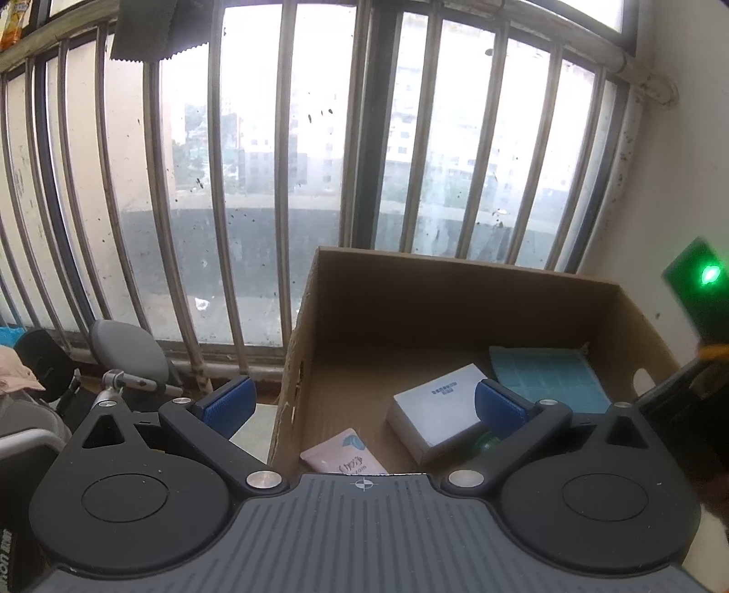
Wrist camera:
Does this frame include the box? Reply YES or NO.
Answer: YES
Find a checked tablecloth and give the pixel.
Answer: checked tablecloth not found
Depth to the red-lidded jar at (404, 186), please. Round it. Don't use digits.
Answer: not in the image
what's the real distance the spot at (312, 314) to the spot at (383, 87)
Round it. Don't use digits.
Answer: forty-four centimetres
